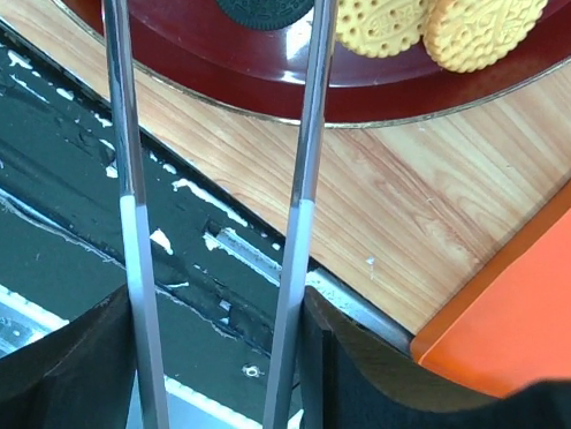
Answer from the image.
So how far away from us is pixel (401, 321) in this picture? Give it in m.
About 0.303 metres
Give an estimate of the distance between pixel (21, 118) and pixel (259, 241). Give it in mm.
About 132 millimetres
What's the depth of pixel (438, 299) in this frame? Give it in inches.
About 11.7 inches
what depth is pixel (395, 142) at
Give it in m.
About 0.246 metres
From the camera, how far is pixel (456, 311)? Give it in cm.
About 28.9 centimetres
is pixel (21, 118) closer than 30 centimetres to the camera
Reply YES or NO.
YES
